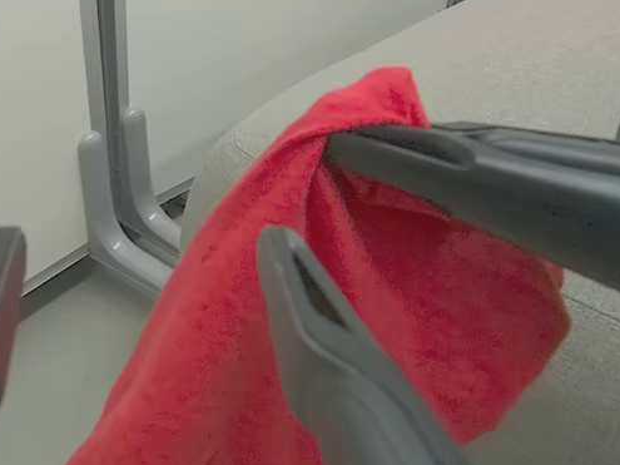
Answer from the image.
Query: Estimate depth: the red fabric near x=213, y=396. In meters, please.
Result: 0.134 meters.
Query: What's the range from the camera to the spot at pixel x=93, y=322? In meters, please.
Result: 0.783 meters.
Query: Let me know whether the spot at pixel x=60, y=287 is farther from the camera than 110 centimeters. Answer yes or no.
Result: No.
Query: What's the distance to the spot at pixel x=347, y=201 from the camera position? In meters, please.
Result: 0.143 meters.
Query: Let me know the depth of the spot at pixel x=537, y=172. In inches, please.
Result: 5.0 inches.
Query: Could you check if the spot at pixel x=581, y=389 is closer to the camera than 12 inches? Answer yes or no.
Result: No.
